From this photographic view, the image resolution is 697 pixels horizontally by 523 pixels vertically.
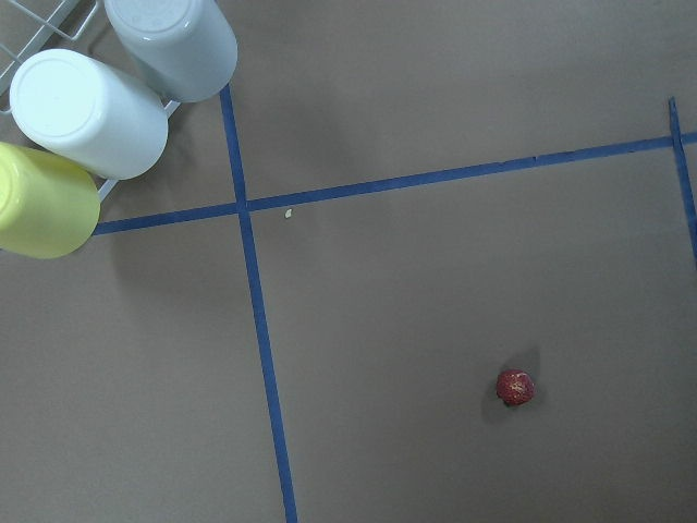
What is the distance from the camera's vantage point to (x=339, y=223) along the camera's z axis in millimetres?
447

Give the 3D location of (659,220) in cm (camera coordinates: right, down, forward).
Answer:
(28.0, -4.0, 45.7)

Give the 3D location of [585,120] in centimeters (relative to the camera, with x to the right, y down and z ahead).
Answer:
(21.3, -13.0, 45.7)

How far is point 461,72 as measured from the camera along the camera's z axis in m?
0.45

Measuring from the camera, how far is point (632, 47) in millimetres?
461

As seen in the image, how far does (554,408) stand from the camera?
44.8 cm

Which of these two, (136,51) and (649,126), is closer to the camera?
(136,51)

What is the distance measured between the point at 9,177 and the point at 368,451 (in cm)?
33.6

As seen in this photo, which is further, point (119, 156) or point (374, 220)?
point (374, 220)

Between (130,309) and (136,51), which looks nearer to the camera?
(136,51)

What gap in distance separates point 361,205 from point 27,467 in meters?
0.36

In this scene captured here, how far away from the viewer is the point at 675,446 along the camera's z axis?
1.478ft

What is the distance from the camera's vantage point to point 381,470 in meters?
0.44

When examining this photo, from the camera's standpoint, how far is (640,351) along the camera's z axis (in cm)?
45.2

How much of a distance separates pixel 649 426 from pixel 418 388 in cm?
21.0

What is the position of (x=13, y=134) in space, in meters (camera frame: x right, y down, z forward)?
(-0.291, -0.113, 0.438)

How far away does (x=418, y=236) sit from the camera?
1.472ft

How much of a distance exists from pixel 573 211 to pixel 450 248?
0.382 feet

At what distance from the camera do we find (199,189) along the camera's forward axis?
1.453 feet

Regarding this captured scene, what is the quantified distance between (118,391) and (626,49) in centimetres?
54.6

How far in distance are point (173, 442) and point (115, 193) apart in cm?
22.1
